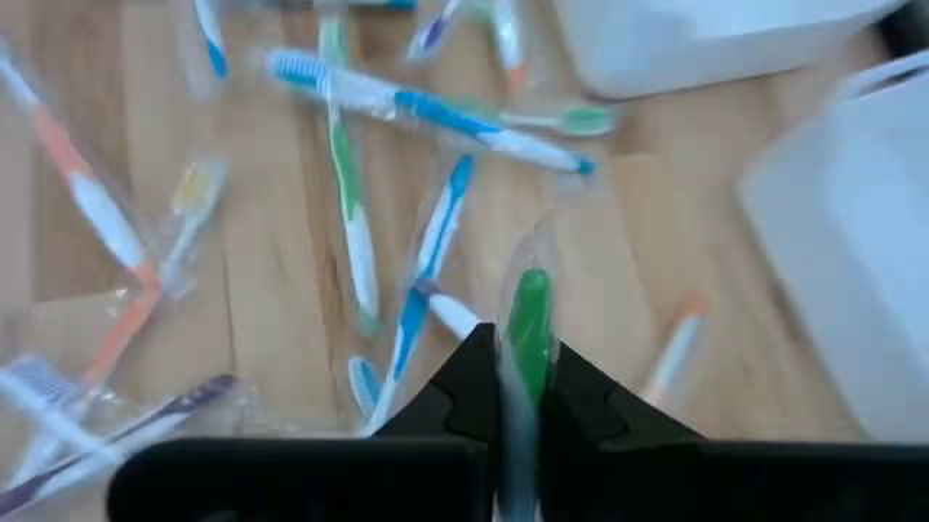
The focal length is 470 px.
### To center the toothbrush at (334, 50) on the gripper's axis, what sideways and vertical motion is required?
Left 85mm / up 76mm.

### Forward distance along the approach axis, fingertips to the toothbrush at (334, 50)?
194mm.

